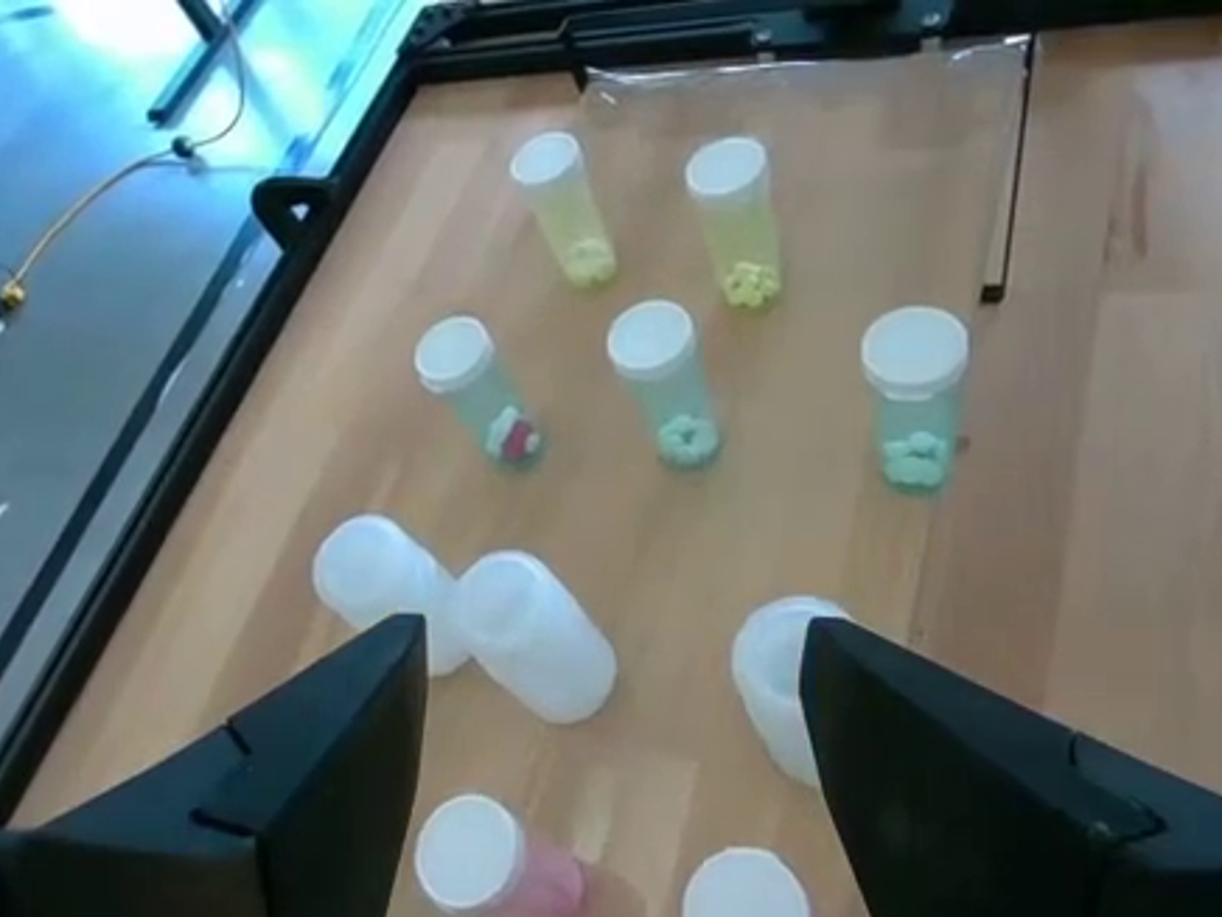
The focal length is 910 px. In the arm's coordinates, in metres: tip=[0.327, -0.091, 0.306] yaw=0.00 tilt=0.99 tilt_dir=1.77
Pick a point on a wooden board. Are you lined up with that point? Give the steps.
Wooden board: at (1150, 573)
Spot straight below the gripper: (730, 878)
Gap right in the image: about 0.175 m
Gap up in the image: about 0.153 m
Image right, in the arm's axes = (cos(yaw), sin(yaw)) = (cos(0.00), sin(0.00)) = (1.000, 0.000)
Image up, in the arm's axes = (-sin(yaw), cos(yaw)) = (0.000, 1.000)
Move = gap right * image right + gap up * image up = 0.175 * (1.000, 0.000) + 0.153 * (0.000, 1.000) = (0.175, 0.153) m
Target = tip + move = (0.327, -0.091) + (0.175, 0.153) = (0.502, 0.062) m
Distance to move = sqrt(0.175^2 + 0.153^2) = 0.232 m
Lined up (within 0.02 m)? 0.232 >= 0.02, so no
